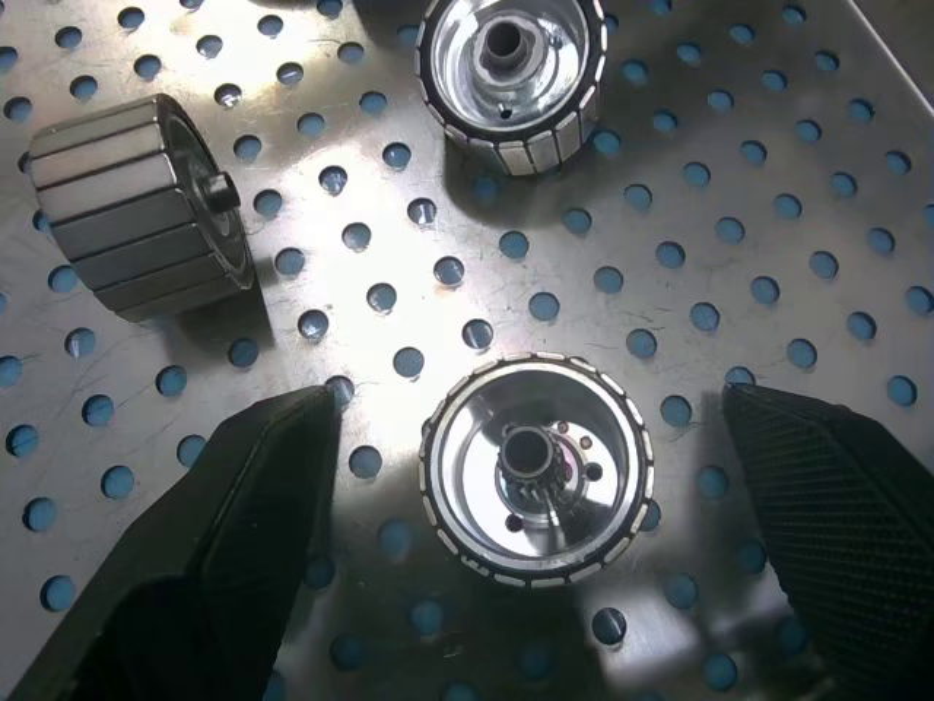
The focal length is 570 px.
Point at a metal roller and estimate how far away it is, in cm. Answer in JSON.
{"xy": [137, 200], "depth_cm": 8.7}
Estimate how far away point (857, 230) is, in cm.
11.6
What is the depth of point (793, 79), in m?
0.126
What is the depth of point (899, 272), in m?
0.113
